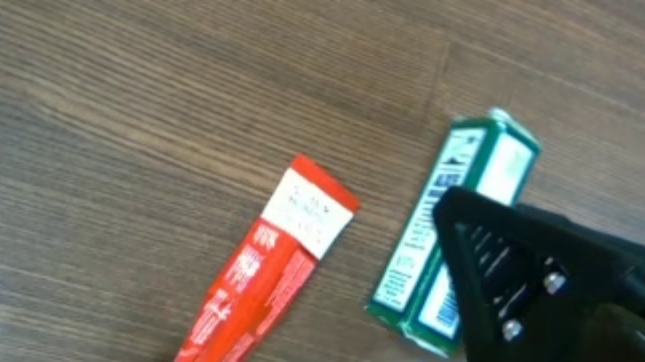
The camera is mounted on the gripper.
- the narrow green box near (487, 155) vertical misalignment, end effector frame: down 6 centimetres
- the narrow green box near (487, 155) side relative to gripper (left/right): right
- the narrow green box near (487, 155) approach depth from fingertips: 16 centimetres
